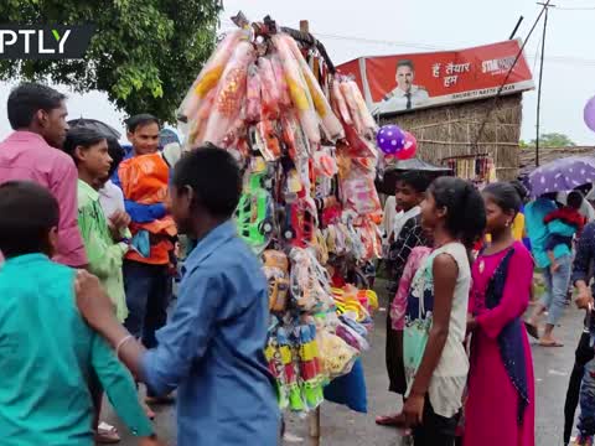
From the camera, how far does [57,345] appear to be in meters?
1.96

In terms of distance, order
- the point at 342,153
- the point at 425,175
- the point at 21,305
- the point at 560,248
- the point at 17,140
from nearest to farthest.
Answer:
the point at 21,305, the point at 17,140, the point at 342,153, the point at 425,175, the point at 560,248

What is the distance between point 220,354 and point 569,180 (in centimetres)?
584

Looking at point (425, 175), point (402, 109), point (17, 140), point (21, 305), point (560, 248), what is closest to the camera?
point (21, 305)

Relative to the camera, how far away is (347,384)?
12.3ft

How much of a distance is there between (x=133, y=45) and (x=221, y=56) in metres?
10.2

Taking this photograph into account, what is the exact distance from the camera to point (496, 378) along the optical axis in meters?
3.23

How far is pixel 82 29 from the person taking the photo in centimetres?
1248

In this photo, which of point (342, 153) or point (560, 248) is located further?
point (560, 248)

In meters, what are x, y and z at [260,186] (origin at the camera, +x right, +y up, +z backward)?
(-0.17, 0.17, -3.41)

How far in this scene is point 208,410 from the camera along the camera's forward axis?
2.00 meters

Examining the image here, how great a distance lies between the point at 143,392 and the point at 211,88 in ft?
8.65

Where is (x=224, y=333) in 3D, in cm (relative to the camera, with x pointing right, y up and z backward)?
(-20, -30, -199)

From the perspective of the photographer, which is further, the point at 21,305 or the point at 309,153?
the point at 309,153

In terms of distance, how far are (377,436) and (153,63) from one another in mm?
10379

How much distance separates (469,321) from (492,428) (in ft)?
1.56

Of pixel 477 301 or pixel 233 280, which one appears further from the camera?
pixel 477 301

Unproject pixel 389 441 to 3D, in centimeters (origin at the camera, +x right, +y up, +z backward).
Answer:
(57, -135, -448)

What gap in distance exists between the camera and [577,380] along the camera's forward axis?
4.11 metres

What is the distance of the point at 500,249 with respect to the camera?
338 centimetres

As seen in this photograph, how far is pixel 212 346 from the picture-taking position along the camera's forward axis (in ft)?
6.56

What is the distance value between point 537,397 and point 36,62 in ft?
39.3

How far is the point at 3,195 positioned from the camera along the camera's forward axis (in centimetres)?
203
